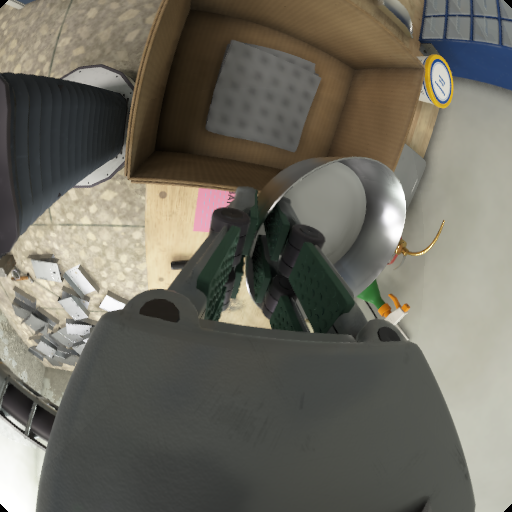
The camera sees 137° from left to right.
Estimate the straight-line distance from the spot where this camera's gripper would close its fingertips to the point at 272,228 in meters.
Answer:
0.023

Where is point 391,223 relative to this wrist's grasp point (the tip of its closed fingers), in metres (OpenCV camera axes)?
(0.116, -0.017, 0.028)

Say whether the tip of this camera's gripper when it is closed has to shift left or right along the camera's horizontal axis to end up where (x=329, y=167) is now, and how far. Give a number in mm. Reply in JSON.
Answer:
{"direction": "right", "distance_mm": 55}

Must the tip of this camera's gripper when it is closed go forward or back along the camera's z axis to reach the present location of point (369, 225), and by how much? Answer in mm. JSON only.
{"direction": "forward", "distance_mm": 50}

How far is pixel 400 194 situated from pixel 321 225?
0.072 m

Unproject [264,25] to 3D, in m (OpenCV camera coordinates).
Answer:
(0.013, -0.352, 0.191)

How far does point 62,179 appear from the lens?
12.57 inches

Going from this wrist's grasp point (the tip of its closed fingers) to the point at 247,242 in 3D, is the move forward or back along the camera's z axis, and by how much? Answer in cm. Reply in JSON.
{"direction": "back", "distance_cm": 3.2}

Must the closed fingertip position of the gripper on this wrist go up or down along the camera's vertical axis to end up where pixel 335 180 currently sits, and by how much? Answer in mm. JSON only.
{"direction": "up", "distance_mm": 49}

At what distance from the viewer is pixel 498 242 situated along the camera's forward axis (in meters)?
0.255

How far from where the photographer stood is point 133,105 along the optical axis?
12.4 cm

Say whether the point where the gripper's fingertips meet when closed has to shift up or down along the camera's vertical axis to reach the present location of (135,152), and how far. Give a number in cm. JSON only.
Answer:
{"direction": "up", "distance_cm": 8.4}

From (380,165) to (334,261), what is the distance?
0.115 metres

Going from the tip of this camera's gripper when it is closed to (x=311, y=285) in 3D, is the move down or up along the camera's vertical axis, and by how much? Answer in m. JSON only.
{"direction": "down", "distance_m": 0.021}

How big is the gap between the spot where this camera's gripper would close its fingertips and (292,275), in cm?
4.6

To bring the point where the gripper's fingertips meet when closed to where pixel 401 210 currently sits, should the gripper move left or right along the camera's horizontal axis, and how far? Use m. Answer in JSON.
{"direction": "right", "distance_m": 0.115}

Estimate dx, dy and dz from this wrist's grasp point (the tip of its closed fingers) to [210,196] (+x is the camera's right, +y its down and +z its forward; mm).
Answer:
(-78, -93, 229)

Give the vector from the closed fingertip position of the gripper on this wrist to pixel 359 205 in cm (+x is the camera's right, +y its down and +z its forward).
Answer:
(9.4, -3.5, 4.5)

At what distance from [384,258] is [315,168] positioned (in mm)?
124

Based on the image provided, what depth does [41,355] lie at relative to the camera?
160.7cm
